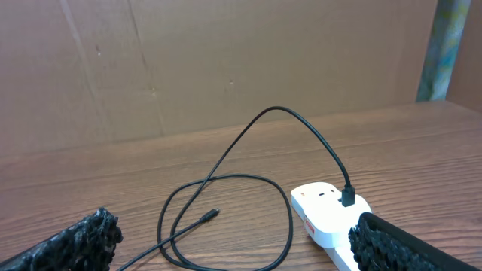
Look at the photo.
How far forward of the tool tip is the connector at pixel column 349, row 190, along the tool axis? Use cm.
13.8 cm.
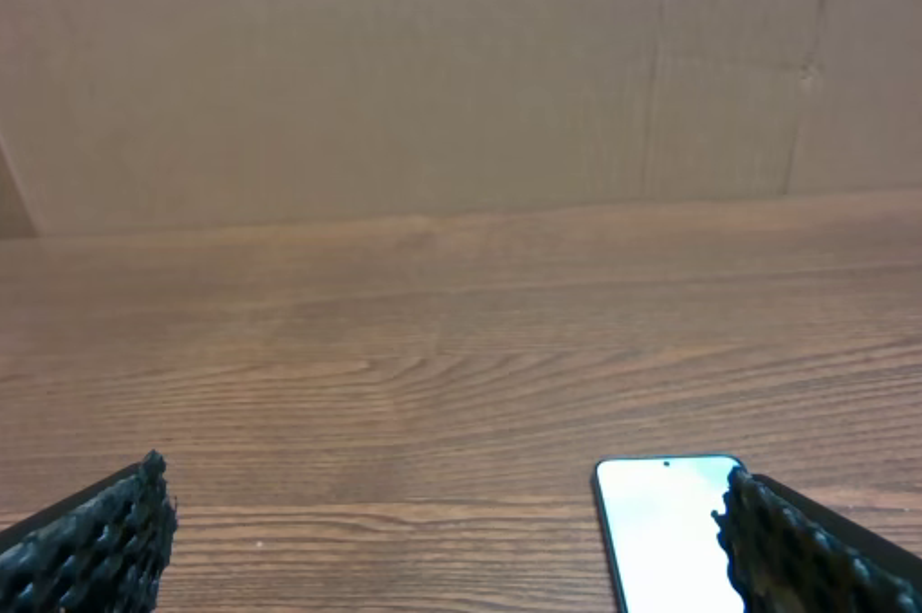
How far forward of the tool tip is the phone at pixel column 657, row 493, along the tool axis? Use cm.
15.0 cm.
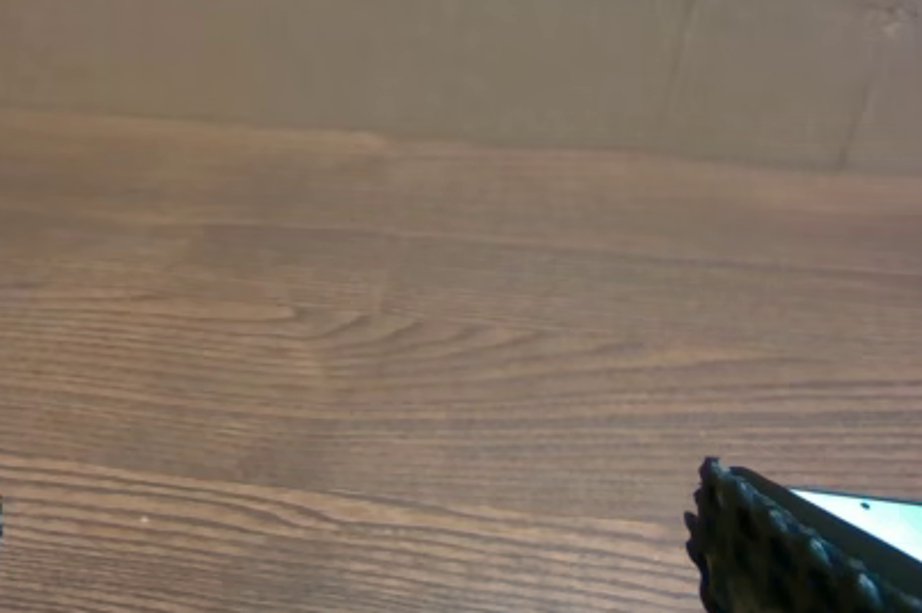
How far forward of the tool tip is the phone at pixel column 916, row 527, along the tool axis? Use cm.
13.4 cm.
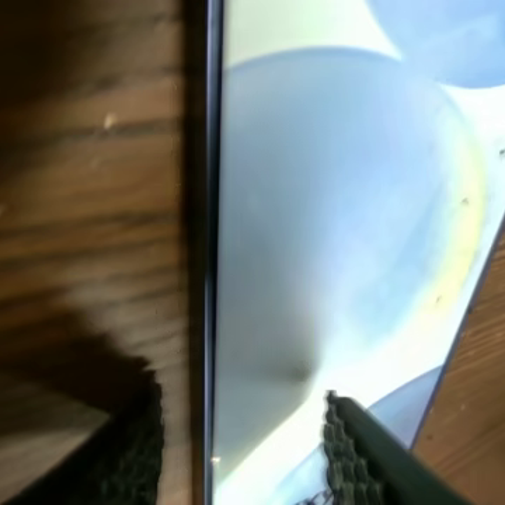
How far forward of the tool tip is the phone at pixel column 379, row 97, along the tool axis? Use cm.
1.1 cm.
